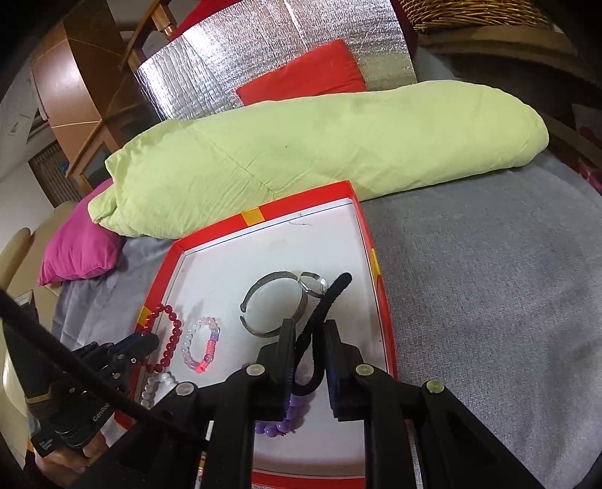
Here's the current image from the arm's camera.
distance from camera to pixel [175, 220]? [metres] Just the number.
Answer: 0.314
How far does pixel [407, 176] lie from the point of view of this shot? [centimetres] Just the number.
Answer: 22.3
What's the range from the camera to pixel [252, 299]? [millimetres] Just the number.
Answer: 210
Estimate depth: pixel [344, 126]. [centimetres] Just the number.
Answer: 22.2
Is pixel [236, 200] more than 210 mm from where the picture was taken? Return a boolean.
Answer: True
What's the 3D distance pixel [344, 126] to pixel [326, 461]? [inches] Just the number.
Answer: 11.8
